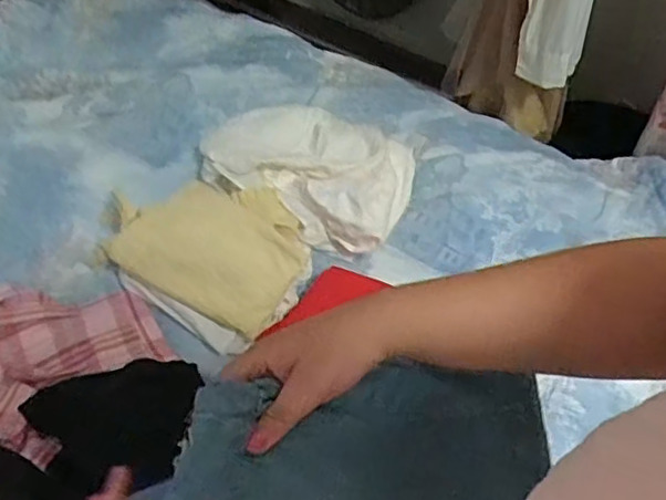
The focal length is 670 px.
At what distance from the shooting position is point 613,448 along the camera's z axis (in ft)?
0.849

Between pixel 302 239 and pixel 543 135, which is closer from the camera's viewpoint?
pixel 302 239

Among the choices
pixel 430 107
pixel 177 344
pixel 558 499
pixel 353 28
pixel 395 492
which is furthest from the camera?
pixel 353 28

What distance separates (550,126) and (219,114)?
57.9 centimetres

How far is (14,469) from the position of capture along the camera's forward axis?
74.9cm

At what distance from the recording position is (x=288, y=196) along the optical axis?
97.9 cm

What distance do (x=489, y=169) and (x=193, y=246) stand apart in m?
0.475

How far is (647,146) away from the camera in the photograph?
43.67 inches

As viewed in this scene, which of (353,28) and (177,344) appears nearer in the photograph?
(177,344)

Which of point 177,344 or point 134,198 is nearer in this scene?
point 177,344

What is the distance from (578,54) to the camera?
102.5 cm

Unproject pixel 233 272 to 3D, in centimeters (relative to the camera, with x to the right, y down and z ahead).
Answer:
(-13.0, 3.0, 88.4)

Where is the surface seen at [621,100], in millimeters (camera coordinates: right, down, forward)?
(612, -318, 1425)

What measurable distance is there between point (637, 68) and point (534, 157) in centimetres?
43.4

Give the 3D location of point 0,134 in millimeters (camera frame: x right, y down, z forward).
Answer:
(-543, -189, 1097)

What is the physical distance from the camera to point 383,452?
0.430 meters

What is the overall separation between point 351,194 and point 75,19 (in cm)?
64.9

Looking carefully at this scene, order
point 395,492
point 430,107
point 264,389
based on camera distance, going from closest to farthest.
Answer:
point 264,389 < point 395,492 < point 430,107

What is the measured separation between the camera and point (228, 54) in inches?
45.98

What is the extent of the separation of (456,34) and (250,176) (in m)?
0.464

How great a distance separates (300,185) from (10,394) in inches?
18.71

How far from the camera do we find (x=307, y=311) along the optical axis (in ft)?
3.016

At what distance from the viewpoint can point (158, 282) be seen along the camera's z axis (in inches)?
35.88
